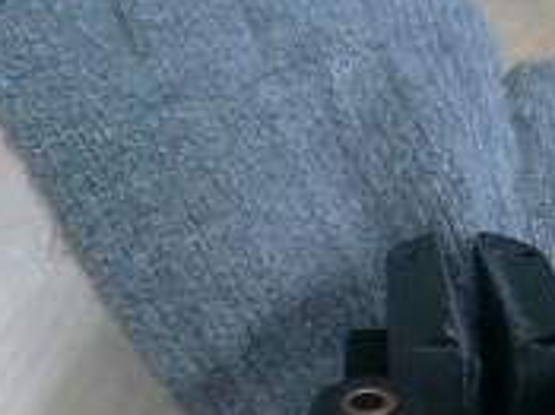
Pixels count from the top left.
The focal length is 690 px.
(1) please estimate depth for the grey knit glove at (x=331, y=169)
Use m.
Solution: 0.120 meters from the camera.
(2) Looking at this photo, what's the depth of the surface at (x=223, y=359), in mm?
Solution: 113 millimeters.
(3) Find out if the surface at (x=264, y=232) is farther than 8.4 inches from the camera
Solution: no
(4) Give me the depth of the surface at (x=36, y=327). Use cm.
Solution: 16.3 centimeters or so.
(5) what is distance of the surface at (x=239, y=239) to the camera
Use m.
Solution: Estimated at 0.114 meters.
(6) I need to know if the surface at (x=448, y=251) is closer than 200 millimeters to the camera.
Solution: yes
